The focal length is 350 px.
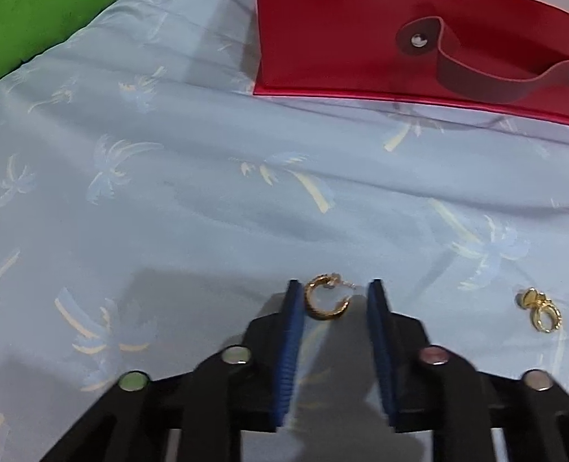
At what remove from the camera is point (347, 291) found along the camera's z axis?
13.2cm

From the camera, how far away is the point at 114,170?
0.556ft

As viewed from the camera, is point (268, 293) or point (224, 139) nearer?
point (268, 293)

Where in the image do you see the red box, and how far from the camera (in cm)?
[334,30], 17.2 cm

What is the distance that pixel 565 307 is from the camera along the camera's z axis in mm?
120

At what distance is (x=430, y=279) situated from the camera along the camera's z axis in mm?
133

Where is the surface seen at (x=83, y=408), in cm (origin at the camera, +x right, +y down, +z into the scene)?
(-7.8, 6.8, 10.4)

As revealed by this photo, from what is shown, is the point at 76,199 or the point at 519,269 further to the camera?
the point at 76,199

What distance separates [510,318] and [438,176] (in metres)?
0.081

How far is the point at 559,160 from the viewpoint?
0.175 metres

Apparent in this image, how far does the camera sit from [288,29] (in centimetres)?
17.5

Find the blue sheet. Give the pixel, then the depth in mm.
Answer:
[164, 200], 157 mm

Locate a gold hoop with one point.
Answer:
(328, 296)

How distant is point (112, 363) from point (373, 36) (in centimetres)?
20.8

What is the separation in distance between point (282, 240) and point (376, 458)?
0.092m

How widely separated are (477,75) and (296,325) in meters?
0.154

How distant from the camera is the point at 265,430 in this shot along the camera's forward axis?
0.237ft

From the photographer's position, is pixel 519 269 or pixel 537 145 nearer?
pixel 519 269

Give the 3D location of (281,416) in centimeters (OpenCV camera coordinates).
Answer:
(-0.2, 4.3, 7.2)

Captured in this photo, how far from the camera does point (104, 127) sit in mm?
190
